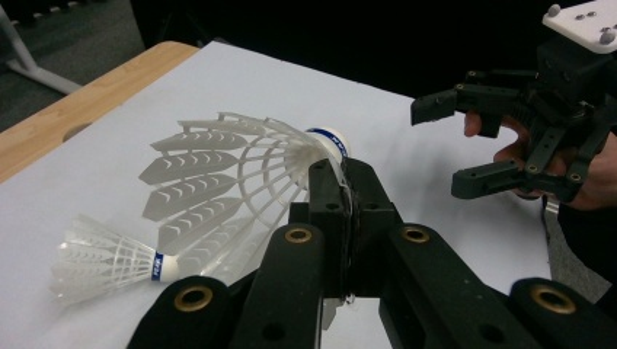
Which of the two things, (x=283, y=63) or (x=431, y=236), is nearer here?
(x=431, y=236)

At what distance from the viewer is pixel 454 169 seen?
0.367m

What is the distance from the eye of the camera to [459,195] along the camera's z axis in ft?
0.699

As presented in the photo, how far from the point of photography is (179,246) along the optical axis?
158 mm

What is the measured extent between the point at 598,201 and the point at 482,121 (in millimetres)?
113

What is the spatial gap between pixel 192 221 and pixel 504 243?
11.44 inches

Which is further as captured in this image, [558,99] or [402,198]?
[402,198]

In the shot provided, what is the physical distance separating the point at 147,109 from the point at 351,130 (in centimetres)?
25.4

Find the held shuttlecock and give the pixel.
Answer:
(233, 170)

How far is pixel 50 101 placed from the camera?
4.438 feet

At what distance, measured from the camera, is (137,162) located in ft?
1.079

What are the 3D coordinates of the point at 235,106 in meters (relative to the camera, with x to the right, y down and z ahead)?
(-0.094, -0.088, 0.408)

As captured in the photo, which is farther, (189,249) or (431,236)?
(189,249)

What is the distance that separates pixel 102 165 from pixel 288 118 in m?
0.212

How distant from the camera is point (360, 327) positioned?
0.782 feet

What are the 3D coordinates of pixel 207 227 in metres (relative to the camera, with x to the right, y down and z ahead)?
(-0.052, 0.027, 0.163)

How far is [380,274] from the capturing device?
81 millimetres

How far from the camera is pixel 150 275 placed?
9.14 inches
